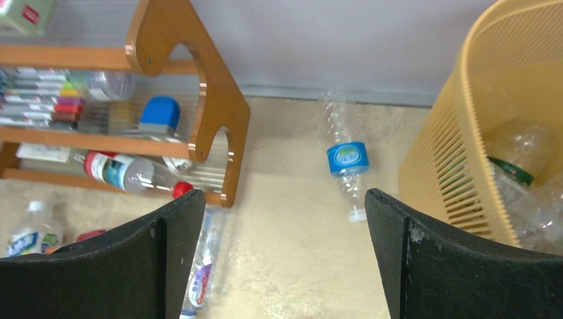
> Measure how far the spot at (396, 147) and the spot at (301, 242) are from each other.
A: 226 mm B: 380 mm C: 134 mm
A
> If you measured from the camera, would the spot at (544, 98) or the spot at (400, 151) be closer?
A: the spot at (400, 151) B: the spot at (544, 98)
B
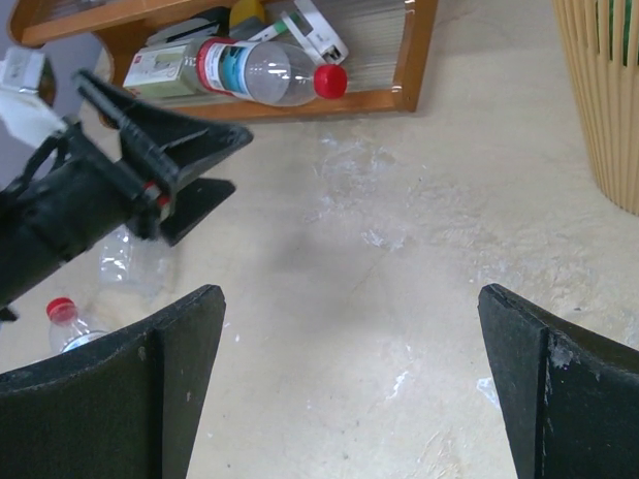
> Measure how far the spot at (129, 246) and the spot at (267, 17) are from each other.
A: 181 mm B: 329 mm
B
> If you measured from the camera, would the spot at (267, 17) or the spot at (87, 444) be closer?
A: the spot at (87, 444) B: the spot at (267, 17)
A
